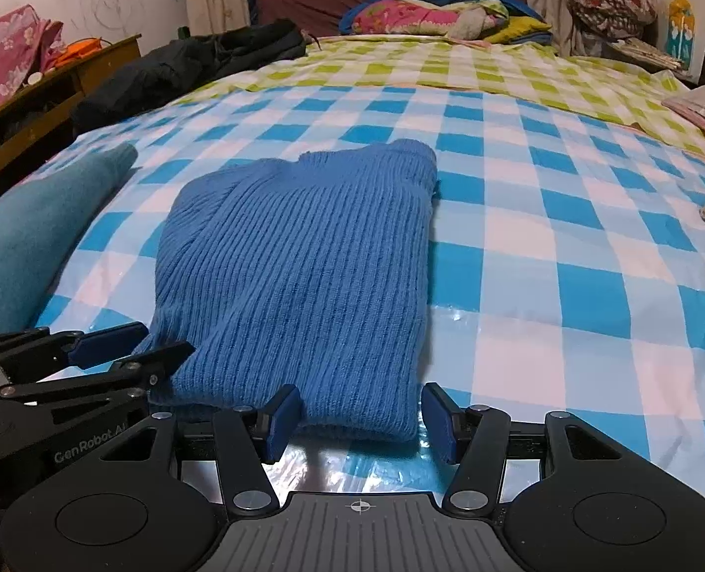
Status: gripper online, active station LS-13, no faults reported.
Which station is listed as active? Station LS-13
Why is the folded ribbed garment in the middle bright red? It isn't red; it's blue.
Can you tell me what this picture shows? A folded blue ribbed knit garment lies on a checkered sheet in front of black gripper fingers, with clothes and fabrics piled in the background.
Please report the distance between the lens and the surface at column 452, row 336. Around 20.9 cm.
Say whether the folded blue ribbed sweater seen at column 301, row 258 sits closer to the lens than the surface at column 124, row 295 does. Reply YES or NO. YES.
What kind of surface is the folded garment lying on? It lies on a shiny blue and white checkered sheet.
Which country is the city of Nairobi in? Nairobi is in Kenya.
